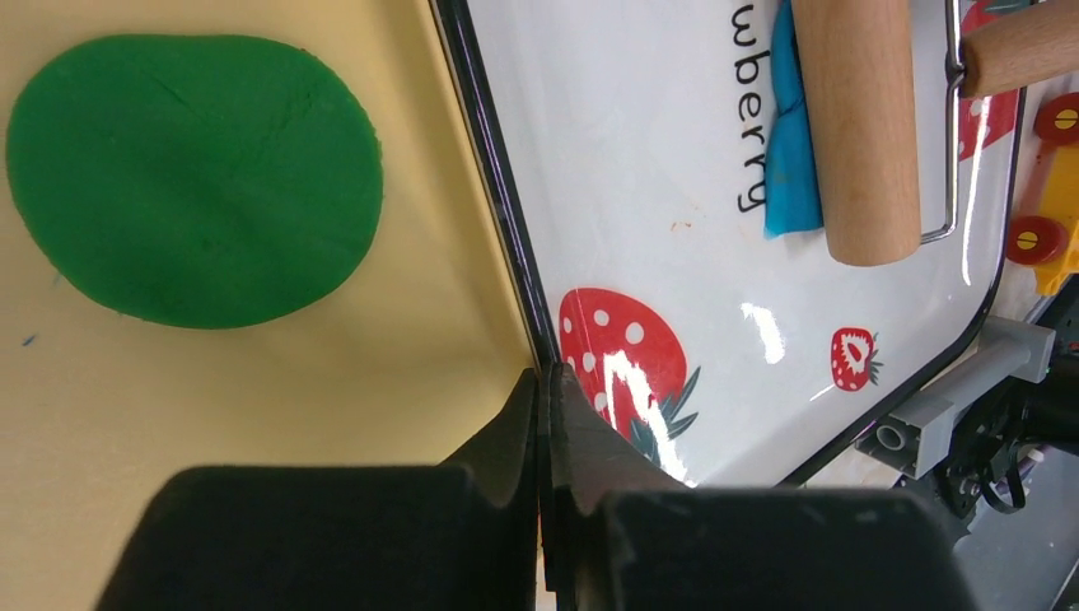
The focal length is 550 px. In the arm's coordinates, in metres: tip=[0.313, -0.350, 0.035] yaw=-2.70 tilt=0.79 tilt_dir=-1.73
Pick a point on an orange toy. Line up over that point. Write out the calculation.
Orange toy: pixel (1044, 234)
Spot straight below the gripper: (526, 362)
Offset right in the image ≈ 0.311 m
Offset up in the image ≈ 0.022 m
Image right, in the arm's axes = (cos(yaw), sin(yaw)) = (cos(-2.70), sin(-2.70)) = (-0.904, -0.427)
Image up, in the arm's axes = (-sin(yaw), cos(yaw)) = (0.427, -0.904)
Move = offset right × image right + offset up × image up = 0.311 × (-0.904, -0.427) + 0.022 × (0.427, -0.904) = (-0.272, -0.153) m
Goal = tip + move = (0.313, -0.350) + (-0.272, -0.153) = (0.041, -0.503) m
Length of the move = √((-0.272)² + (-0.153)²) = 0.312 m
Lined up to begin with (within 0.02 m)? 0.312 ≥ 0.02, so no
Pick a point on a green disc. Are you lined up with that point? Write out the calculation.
Green disc: pixel (196, 164)
Spot straight below the gripper: (526, 362)
Offset right in the image ≈ -0.075 m
Offset up in the image ≈ 0.055 m
Image right, in the arm's axes = (cos(yaw), sin(yaw)) = (cos(-2.70), sin(-2.70)) = (-0.904, -0.427)
Image up, in the arm's axes = (-sin(yaw), cos(yaw)) = (0.427, -0.904)
Move = offset right × image right + offset up × image up = -0.075 × (-0.904, -0.427) + 0.055 × (0.427, -0.904) = (0.091, -0.018) m
Goal = tip + move = (0.313, -0.350) + (0.091, -0.018) = (0.404, -0.368) m
Length of the move = √(0.091² + (-0.018)²) = 0.093 m
Lined up (within 0.02 m)? 0.093 ≥ 0.02, so no
